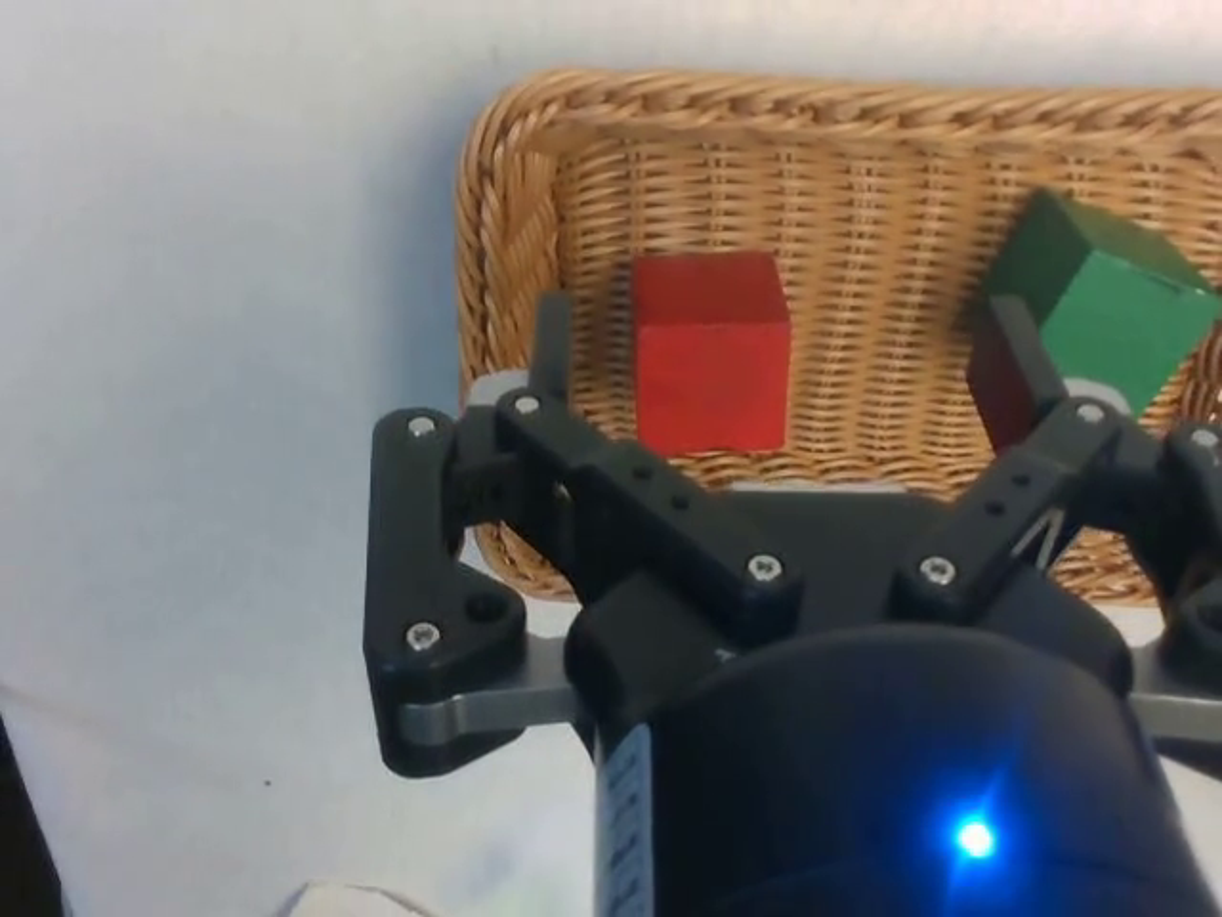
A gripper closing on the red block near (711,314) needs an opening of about 1.9 inches.
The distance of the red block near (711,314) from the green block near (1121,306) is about 4.9 inches.
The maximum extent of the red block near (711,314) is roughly 2.6 inches.
